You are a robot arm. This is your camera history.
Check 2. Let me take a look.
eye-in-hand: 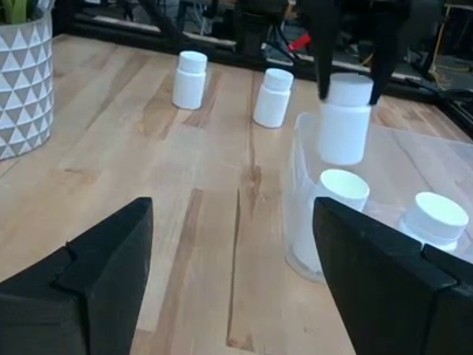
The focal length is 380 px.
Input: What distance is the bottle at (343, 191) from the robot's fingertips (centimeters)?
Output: around 16.7 cm
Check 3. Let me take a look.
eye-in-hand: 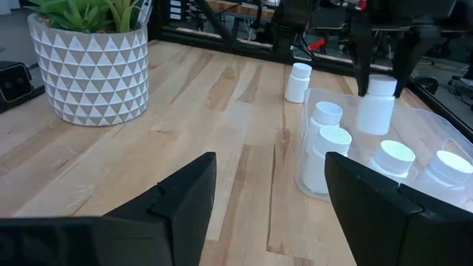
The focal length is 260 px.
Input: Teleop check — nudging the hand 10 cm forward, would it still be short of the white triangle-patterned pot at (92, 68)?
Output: yep
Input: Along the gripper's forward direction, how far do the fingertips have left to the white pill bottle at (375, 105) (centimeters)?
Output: around 20.1 cm
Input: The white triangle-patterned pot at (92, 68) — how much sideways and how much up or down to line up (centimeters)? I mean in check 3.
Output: left 20.2 cm, up 0.7 cm
